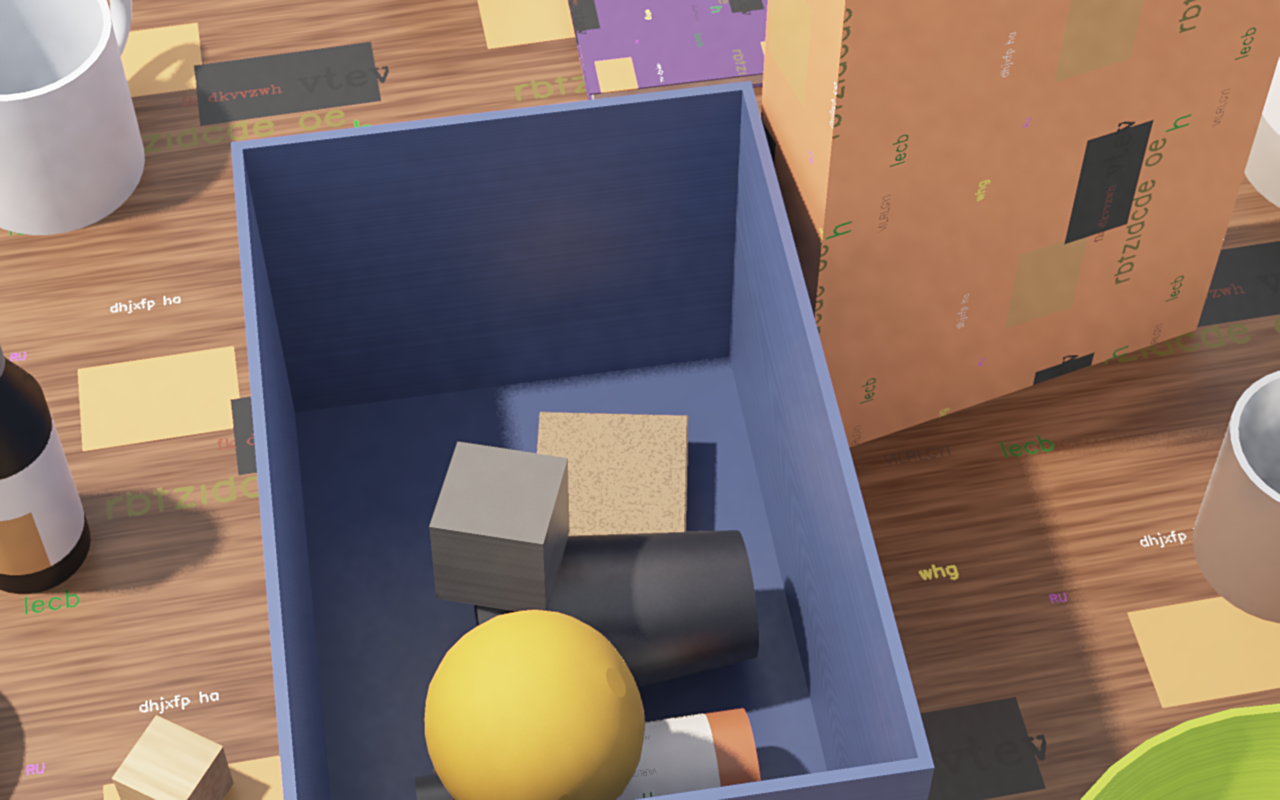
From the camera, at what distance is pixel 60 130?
1030mm

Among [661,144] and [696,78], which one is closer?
[661,144]

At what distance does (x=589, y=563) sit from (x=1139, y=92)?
0.28 meters

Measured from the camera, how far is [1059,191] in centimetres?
91.9

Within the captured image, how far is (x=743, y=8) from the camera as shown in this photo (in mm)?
1154

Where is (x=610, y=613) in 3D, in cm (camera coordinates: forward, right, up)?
(87.9, -1.1, -8.0)

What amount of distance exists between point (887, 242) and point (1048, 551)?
0.16m

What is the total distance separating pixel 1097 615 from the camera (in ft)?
3.13

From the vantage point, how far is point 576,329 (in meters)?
1.00

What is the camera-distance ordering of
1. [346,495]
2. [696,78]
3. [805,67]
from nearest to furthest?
1. [805,67]
2. [346,495]
3. [696,78]

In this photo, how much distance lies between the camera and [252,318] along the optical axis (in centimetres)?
83.0

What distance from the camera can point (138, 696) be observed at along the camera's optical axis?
0.93m

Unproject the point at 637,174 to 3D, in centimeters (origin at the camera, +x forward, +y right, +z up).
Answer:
(92.7, -0.1, 9.0)

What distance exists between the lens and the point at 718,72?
1128 millimetres

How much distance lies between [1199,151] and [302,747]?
0.43 m

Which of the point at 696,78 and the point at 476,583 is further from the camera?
the point at 696,78

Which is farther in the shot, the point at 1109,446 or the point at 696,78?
the point at 696,78

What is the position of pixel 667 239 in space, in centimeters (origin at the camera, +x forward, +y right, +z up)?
(96.2, 1.1, 6.6)

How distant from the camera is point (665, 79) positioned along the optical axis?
3.690 ft

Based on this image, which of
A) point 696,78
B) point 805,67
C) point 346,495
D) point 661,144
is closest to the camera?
point 805,67

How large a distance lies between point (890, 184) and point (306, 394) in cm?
28.3

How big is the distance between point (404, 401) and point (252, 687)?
0.493ft

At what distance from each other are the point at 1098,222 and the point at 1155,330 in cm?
10.2
